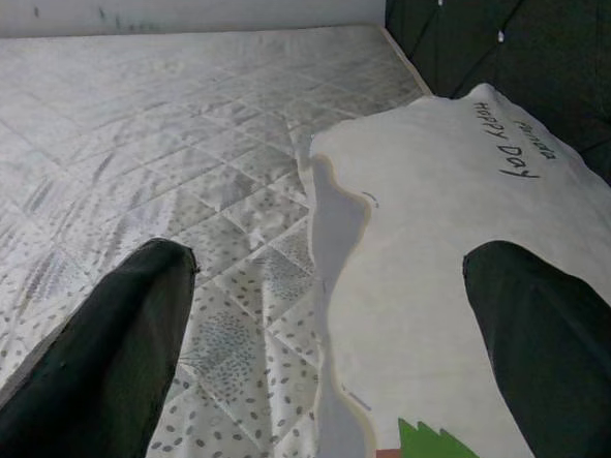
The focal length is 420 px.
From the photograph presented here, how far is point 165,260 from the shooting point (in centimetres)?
8.4

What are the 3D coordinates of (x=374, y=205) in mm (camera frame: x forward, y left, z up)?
(395, -65, 22)

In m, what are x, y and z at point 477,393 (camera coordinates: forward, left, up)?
(0.256, -0.104, -0.100)

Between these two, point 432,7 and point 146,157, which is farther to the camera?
point 432,7

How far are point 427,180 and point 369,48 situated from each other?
0.811 m

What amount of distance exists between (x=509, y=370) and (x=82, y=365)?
0.259ft

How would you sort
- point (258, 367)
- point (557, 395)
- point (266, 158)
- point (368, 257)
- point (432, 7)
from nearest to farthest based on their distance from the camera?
1. point (557, 395)
2. point (368, 257)
3. point (258, 367)
4. point (266, 158)
5. point (432, 7)

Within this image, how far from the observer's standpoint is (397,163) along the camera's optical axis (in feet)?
1.372

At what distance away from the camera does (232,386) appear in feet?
1.359

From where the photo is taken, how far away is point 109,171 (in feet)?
2.267

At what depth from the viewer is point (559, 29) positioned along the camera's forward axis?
0.496 m

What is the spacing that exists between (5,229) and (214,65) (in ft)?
2.048

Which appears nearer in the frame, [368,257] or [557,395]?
[557,395]

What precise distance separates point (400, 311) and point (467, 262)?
21.2 cm

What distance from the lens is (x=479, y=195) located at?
0.359 meters

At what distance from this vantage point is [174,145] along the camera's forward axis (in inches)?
29.54

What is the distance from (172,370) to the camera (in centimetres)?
8.8

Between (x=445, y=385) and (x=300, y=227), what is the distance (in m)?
0.350

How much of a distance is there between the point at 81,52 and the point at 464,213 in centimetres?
115.6

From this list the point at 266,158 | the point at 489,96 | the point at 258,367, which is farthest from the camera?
the point at 266,158

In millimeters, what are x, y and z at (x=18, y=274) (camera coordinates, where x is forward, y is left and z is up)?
(520, 361, -57)

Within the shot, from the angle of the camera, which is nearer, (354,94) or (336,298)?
(336,298)

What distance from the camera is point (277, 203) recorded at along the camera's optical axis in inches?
24.62
